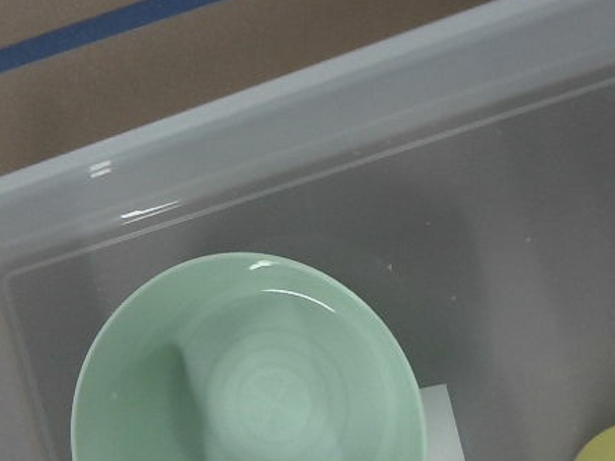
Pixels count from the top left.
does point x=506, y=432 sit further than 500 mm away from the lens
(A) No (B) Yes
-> A
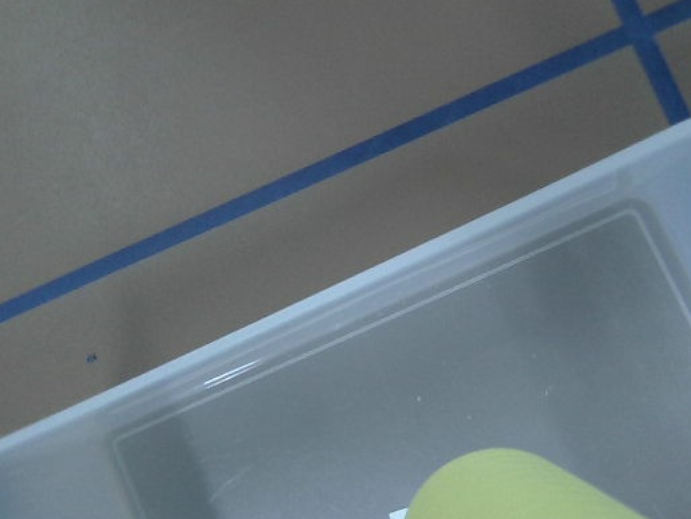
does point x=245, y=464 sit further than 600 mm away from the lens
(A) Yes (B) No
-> B
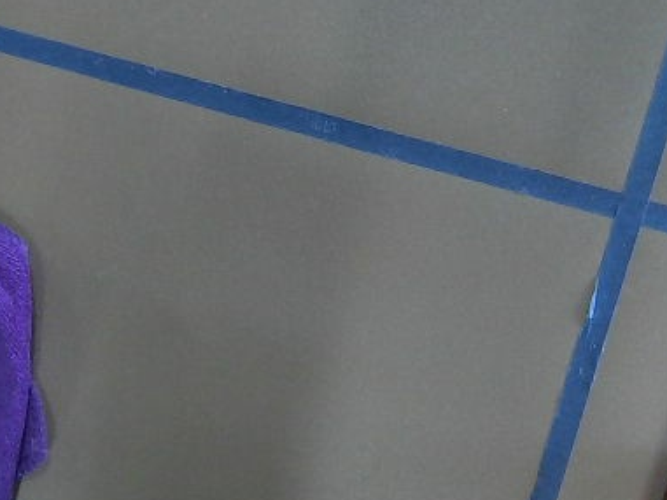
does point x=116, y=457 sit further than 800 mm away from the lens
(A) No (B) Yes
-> A
